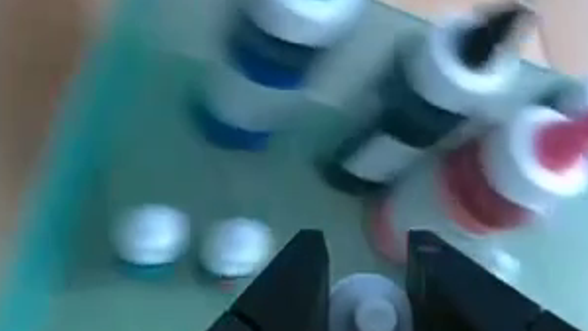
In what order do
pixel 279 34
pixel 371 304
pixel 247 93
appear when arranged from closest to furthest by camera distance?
pixel 371 304, pixel 279 34, pixel 247 93

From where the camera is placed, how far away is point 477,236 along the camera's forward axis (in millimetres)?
225

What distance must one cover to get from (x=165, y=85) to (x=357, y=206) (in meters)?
0.094

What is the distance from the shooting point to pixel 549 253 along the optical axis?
293 millimetres

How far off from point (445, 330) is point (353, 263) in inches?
7.27

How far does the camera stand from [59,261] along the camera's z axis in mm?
226

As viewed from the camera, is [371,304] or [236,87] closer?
[371,304]

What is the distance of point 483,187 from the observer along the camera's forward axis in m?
0.203

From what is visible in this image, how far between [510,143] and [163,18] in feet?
0.504

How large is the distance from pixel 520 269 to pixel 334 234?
8.8cm

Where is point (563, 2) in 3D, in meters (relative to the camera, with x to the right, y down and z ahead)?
(0.151, -0.091, 0.349)

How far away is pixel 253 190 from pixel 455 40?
105mm

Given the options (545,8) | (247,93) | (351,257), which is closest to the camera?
(247,93)

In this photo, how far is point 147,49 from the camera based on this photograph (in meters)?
0.263

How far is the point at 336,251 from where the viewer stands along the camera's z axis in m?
0.260

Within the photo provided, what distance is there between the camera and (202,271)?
24.1 cm

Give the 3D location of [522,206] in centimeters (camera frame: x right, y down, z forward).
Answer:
(7.2, 1.3, 19.8)

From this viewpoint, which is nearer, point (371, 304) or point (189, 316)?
point (371, 304)

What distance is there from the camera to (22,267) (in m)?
0.222

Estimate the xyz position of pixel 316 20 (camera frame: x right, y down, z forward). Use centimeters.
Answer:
(0.7, -4.1, 17.9)

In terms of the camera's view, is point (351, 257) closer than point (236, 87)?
No

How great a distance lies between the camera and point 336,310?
9.6cm

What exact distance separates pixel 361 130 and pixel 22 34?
5.41 inches
